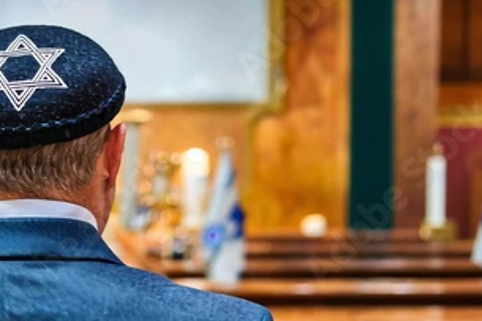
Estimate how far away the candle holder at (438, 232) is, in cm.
744.9
